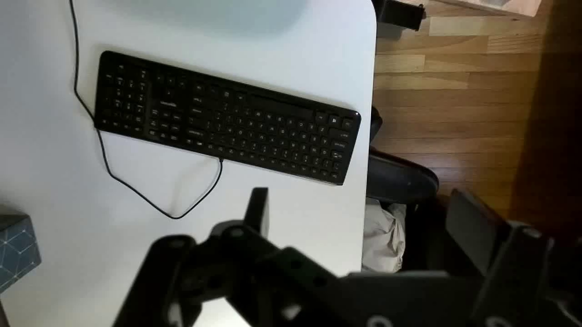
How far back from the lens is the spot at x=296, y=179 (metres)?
Around 0.623m.
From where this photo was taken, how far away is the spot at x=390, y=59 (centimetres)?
Estimated at 123.2cm.
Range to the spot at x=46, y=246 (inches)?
Roughly 27.2in.
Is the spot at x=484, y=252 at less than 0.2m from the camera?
yes
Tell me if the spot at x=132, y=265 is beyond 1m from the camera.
no
